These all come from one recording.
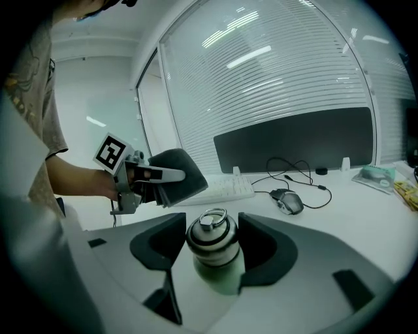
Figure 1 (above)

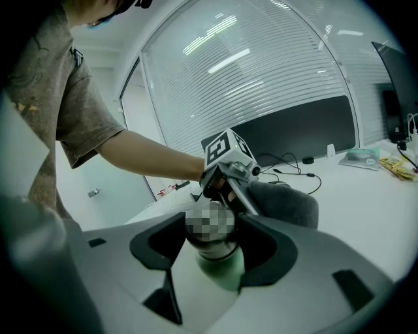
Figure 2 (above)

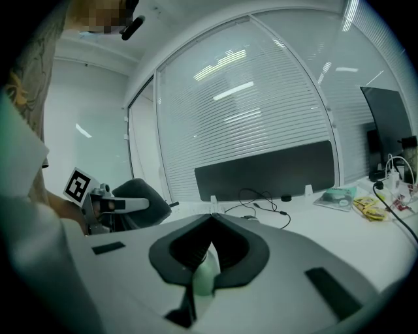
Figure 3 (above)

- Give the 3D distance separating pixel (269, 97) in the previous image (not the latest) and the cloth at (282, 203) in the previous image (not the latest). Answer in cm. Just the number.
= 51
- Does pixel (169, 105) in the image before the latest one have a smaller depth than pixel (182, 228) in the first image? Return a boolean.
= False
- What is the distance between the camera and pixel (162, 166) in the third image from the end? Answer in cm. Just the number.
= 20
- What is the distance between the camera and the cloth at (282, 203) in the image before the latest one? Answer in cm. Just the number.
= 9
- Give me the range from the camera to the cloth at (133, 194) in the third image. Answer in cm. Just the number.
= 18
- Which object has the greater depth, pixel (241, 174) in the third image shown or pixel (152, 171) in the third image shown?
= pixel (152, 171) in the third image shown
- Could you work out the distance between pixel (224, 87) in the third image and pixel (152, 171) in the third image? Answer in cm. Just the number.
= 201
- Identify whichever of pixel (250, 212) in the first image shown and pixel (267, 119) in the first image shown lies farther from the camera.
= pixel (267, 119) in the first image shown
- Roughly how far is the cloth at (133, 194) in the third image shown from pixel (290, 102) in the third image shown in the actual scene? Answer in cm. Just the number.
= 76
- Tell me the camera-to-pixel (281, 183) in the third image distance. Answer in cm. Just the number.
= 43
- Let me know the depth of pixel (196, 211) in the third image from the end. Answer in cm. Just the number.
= 34
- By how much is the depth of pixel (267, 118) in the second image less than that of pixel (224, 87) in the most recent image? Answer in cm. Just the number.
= 18
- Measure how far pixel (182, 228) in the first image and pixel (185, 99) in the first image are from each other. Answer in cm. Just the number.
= 83
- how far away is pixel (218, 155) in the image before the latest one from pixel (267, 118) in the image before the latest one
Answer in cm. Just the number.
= 38
